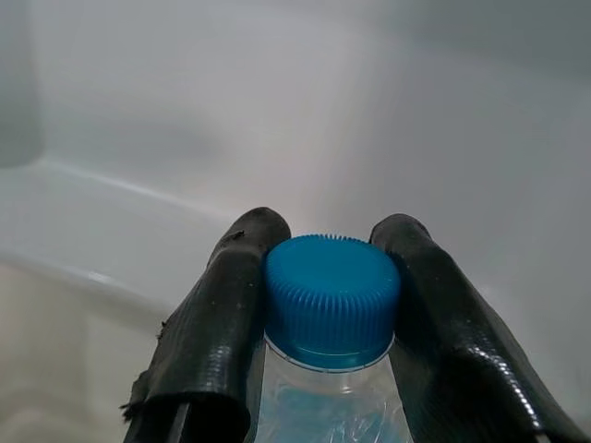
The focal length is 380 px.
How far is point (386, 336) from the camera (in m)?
0.07
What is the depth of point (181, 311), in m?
0.06
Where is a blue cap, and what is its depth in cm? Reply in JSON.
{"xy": [333, 286], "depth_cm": 7.0}
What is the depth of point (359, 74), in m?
0.14
